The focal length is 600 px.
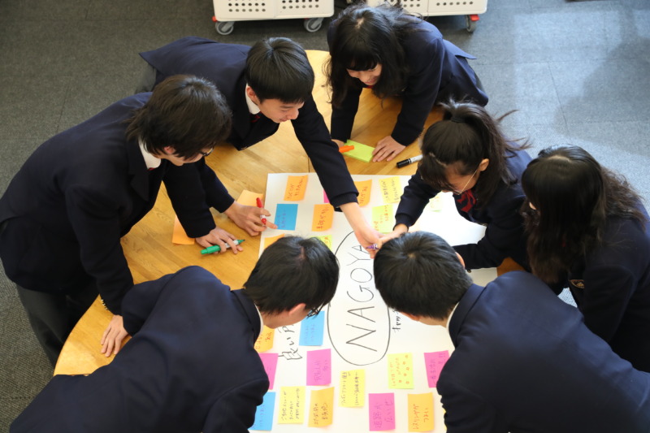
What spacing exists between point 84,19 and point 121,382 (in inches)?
115

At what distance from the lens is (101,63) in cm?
332

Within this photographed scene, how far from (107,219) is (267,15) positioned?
215 centimetres

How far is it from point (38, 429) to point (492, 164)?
1.26 m

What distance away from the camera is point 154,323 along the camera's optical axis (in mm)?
1371

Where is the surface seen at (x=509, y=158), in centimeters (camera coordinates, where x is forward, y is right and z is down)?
(165, 51, -16)

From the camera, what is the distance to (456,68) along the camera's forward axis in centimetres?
214

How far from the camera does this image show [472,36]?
338cm

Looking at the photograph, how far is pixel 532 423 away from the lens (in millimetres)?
1312

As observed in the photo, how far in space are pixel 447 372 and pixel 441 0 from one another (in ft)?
8.22

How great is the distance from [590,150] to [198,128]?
82.8 inches

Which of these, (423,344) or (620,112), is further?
(620,112)

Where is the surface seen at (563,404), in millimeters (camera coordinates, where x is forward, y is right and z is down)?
(1288, 515, 407)

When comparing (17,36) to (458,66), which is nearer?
(458,66)

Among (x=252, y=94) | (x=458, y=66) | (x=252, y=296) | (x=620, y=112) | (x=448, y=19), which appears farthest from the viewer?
(x=448, y=19)

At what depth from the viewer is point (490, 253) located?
5.42ft

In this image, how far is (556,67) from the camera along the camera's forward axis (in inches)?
125

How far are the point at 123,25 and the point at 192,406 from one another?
9.36ft

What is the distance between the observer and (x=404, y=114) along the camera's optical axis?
2.03 m

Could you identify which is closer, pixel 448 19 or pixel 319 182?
pixel 319 182

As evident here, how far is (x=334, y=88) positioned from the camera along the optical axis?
1.98m

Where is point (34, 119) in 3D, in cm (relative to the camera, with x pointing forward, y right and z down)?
(307, -150, -50)

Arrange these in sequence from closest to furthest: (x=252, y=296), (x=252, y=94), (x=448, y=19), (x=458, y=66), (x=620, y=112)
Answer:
(x=252, y=296) → (x=252, y=94) → (x=458, y=66) → (x=620, y=112) → (x=448, y=19)
